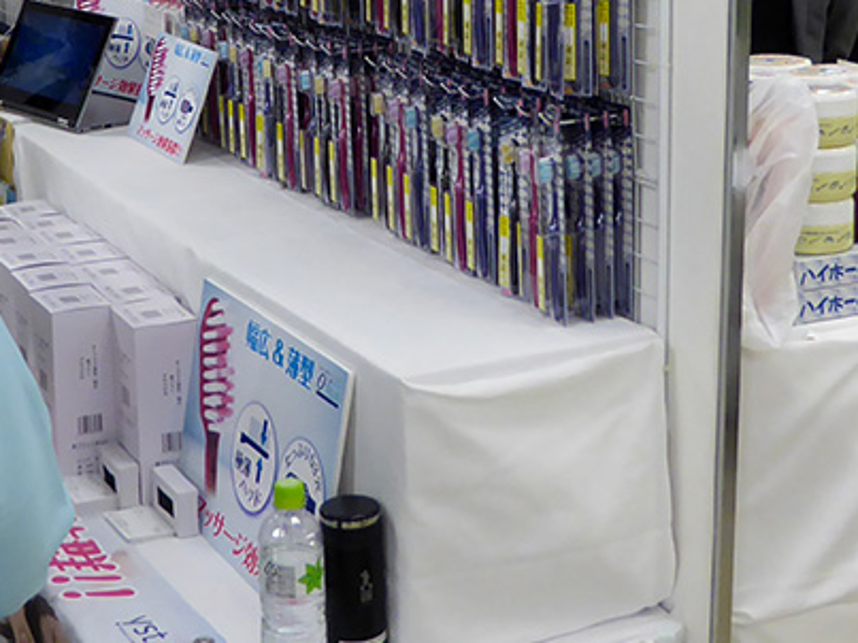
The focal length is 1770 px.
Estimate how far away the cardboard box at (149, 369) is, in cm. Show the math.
Opposite edges: (151, 291), (157, 463)
True span ≈ 23.0 cm
Span in the image = √((157 − 151)² + (463 − 291)²) = 172 px
Distance from the camera = focal length × true span ÷ span in the image = 1770 × 23.0 ÷ 172 = 236.7 cm
